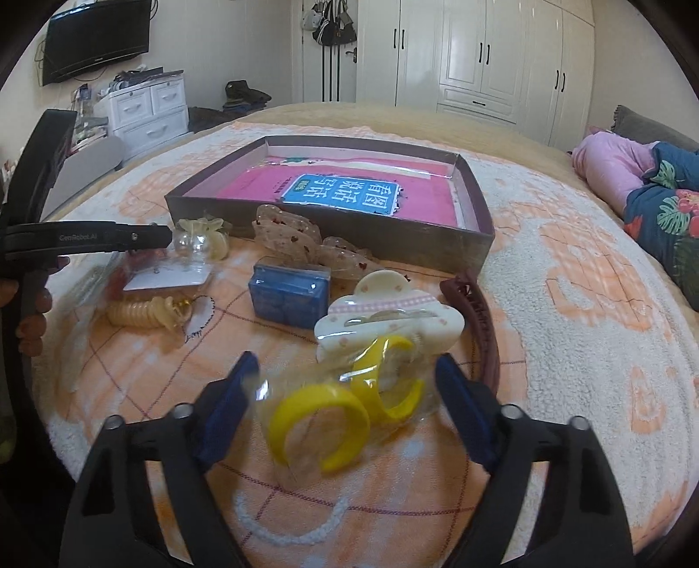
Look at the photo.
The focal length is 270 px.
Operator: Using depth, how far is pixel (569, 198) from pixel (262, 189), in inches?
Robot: Estimated: 22 inches.
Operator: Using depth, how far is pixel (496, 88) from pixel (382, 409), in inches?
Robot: Estimated: 110 inches.
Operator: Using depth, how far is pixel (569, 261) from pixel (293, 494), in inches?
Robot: Estimated: 12 inches.
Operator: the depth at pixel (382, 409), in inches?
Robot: That's 4 inches.
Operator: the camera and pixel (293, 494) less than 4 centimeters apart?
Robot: No.
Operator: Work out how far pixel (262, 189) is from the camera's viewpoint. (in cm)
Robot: Somewhere near 29 centimeters.
